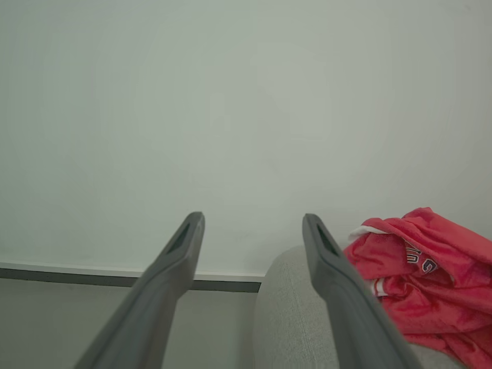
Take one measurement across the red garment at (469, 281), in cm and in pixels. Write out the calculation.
Real span ≈ 12.7 cm
Edge pixels: (434, 349), (491, 241)
Span in pixels = √((491 − 434)² + (349 − 241)²) = 122 px
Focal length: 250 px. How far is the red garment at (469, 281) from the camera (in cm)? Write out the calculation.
Distance = focal length × real span / span in pixels = 250 × 12.7 / 122 = 26.0 cm
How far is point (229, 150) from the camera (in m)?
0.637
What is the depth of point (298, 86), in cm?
58.7
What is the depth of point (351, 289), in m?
0.071
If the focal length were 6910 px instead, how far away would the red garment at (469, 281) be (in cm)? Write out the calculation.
Distance = focal length × real span / span in pixels = 6910 × 12.7 / 122 = 719.3 cm
